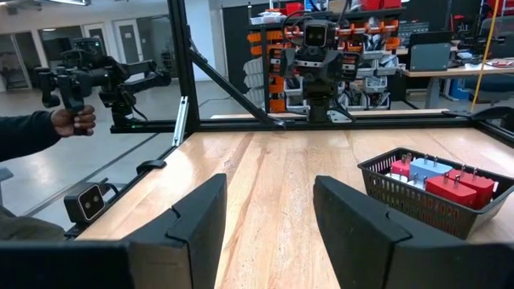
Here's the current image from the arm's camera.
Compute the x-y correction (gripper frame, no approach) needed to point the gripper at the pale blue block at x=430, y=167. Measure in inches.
10.1 inches to the right, 4.8 inches down
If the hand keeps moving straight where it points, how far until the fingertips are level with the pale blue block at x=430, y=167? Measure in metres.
0.252 metres
